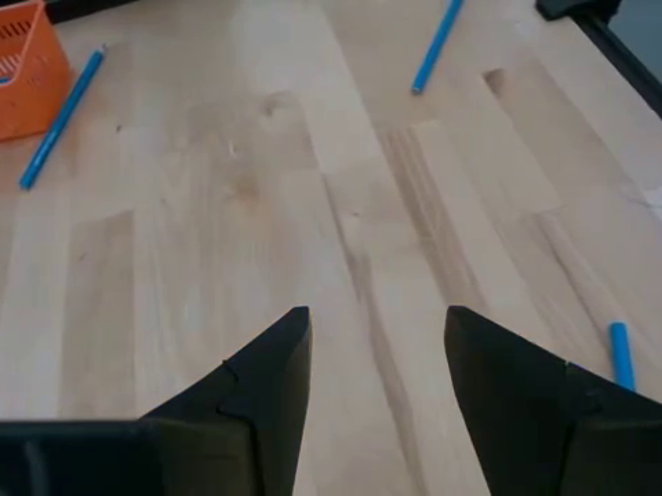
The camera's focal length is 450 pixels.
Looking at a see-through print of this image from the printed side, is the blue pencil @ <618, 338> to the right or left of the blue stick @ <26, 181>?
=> right
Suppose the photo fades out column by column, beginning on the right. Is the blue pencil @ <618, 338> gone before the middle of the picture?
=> yes
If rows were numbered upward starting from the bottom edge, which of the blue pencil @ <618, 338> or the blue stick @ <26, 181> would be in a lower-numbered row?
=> the blue pencil
